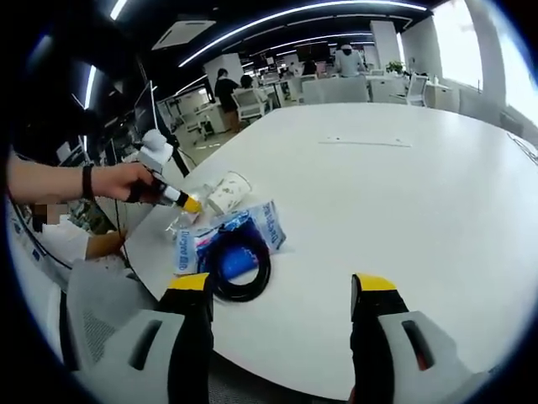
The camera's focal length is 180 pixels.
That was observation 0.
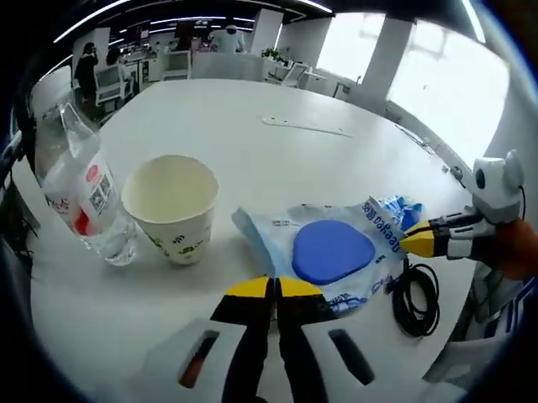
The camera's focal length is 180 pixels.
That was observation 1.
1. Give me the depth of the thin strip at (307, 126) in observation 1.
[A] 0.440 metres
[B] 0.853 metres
[A] 0.440 metres
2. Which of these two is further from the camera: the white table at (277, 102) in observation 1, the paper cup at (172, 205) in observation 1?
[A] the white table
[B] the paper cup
[A] the white table
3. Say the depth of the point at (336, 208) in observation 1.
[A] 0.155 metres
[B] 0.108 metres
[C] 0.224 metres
[C] 0.224 metres
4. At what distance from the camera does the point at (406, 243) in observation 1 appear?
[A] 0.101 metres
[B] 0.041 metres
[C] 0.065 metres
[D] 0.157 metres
[D] 0.157 metres
